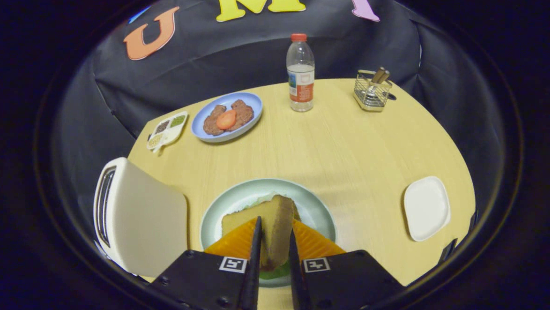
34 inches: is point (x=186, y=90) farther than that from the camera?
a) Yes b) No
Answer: b
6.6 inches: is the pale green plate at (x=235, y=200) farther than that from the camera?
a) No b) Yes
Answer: b
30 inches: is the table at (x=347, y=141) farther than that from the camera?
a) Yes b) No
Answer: b
